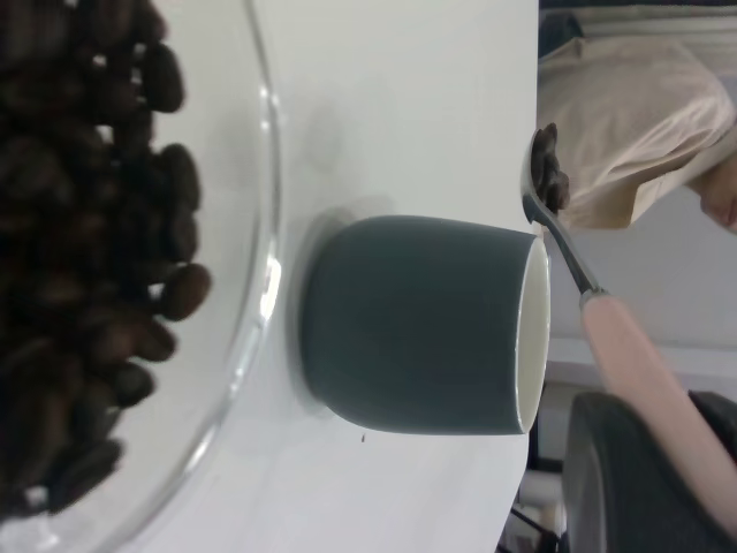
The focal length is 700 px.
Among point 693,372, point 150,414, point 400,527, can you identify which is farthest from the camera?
point 693,372

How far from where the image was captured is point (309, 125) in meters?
0.280

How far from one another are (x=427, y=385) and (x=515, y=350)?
0.034 m

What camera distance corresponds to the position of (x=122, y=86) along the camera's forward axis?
0.300 feet

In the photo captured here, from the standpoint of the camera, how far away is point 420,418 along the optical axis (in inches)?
10.39

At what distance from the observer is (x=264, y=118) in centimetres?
25.1

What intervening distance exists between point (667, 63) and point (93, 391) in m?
0.987

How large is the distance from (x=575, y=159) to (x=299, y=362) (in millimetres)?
773

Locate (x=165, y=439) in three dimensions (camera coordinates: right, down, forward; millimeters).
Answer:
(-63, 46, 212)

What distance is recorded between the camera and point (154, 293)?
98 millimetres

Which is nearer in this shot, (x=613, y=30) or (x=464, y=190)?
(x=464, y=190)

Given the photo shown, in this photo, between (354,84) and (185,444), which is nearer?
(185,444)

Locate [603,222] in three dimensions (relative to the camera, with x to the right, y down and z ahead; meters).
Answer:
(0.350, -0.095, 1.091)

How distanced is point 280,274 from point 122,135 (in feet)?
0.567

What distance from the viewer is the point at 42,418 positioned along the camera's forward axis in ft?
0.237

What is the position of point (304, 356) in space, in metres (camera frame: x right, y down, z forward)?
(-0.028, 0.028, 0.278)

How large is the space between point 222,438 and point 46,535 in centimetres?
7.3

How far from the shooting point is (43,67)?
8.4 cm

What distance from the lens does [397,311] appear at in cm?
25.6

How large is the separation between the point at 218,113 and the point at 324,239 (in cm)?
8.1

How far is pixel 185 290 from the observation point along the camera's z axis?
99mm

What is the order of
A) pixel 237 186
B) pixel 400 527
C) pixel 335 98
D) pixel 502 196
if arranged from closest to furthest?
pixel 237 186
pixel 335 98
pixel 400 527
pixel 502 196

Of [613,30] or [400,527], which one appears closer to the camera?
[400,527]
